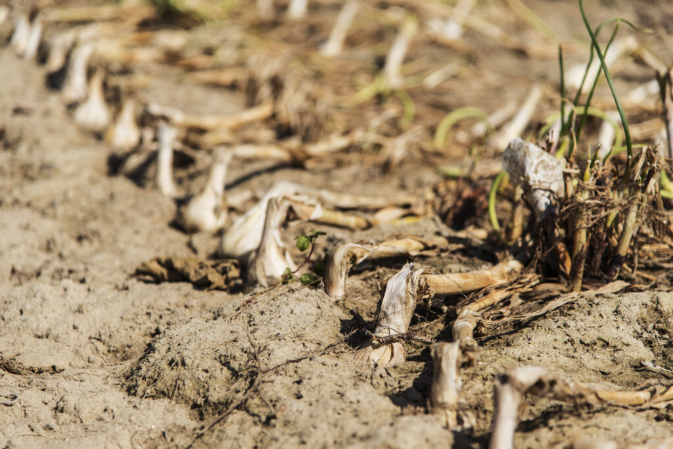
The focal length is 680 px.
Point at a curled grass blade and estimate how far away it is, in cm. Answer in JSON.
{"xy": [493, 198], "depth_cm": 59.2}
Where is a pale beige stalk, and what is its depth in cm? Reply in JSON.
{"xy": [372, 252], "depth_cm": 52.0}
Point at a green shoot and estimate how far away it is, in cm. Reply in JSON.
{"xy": [455, 119], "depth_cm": 85.4}
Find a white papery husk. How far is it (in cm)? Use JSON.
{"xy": [394, 317], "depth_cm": 45.9}
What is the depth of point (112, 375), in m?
0.472
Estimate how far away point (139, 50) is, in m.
0.959
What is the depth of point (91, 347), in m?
0.500
